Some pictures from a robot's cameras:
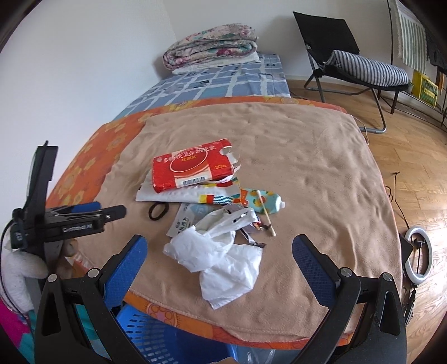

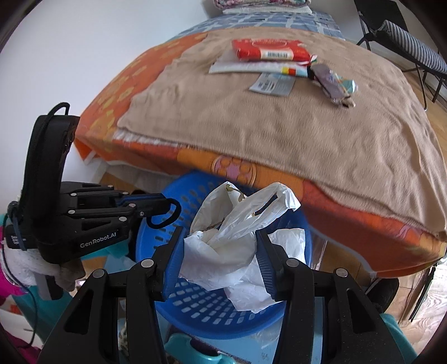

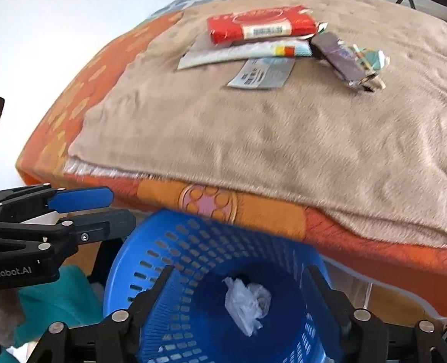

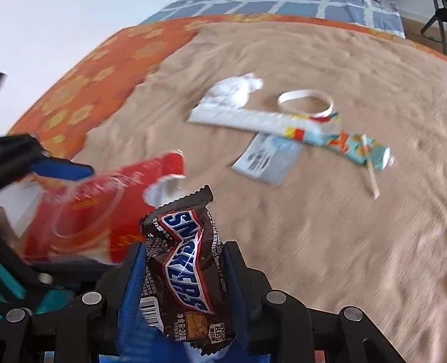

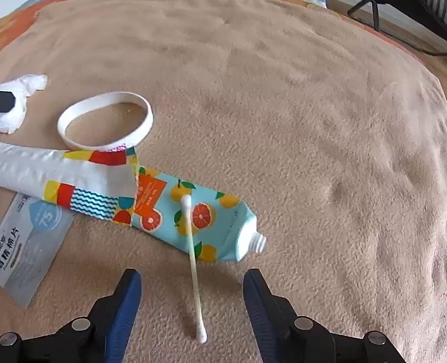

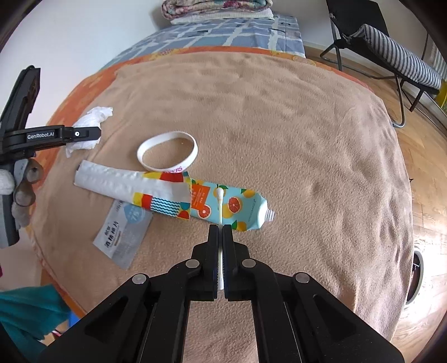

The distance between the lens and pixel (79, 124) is 6 in.
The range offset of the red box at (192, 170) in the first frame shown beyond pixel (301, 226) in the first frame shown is 2 in.
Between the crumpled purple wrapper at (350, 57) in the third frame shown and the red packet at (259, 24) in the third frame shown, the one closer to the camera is the crumpled purple wrapper.
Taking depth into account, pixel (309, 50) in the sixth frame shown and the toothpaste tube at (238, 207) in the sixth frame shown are 62 in apart.
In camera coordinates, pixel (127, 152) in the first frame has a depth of 18 in.
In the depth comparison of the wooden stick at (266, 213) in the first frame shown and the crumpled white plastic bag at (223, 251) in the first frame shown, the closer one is the crumpled white plastic bag.
